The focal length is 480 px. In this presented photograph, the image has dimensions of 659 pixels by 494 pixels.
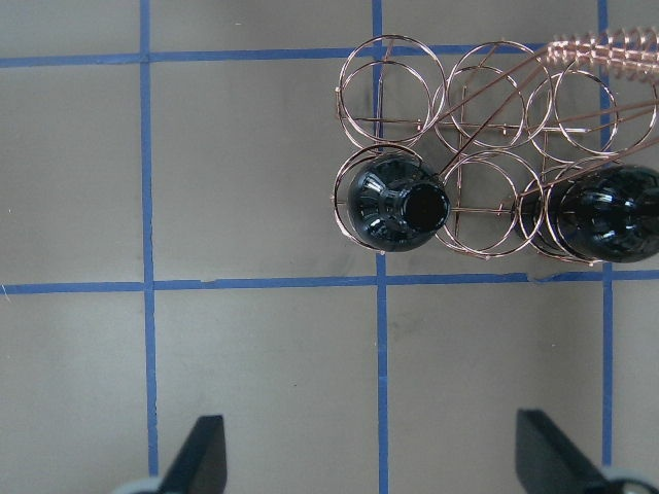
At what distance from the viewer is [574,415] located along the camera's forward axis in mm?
502

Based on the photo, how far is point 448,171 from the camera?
0.463m

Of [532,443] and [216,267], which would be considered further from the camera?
[216,267]

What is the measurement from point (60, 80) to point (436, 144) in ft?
1.295

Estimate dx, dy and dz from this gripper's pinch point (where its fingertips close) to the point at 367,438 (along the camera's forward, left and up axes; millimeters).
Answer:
(343, -25, -144)

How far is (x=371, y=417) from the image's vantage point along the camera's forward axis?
0.502 m

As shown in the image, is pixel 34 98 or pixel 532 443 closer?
pixel 532 443

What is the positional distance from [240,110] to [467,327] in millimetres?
326

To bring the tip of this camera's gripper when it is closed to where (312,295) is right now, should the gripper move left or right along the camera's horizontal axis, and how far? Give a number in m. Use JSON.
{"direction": "left", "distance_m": 0.032}

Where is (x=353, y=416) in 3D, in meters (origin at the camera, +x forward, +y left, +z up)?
(0.502, -0.023, -0.178)

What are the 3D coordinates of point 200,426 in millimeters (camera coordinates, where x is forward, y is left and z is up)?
(135, 37, -51)

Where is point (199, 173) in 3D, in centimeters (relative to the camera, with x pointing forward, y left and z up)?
(49.7, 13.7, 7.6)

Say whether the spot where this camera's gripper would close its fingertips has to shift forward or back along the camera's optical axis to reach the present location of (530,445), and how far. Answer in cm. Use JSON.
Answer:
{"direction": "back", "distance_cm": 2.6}

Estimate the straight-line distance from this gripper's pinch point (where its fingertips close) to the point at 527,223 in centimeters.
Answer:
34.0

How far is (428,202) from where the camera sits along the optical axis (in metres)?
0.243

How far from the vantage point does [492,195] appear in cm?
49.5

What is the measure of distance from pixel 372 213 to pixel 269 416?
0.286 m

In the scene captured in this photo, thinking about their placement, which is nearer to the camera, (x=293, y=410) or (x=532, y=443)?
(x=532, y=443)

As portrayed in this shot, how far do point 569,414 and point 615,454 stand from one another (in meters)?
0.066

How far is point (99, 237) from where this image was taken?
499 mm

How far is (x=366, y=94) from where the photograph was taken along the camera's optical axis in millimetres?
493

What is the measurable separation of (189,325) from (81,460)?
18.5 centimetres

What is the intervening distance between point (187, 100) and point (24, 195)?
198 mm

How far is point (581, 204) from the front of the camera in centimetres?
35.2

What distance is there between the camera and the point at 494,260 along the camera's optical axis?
0.498 m
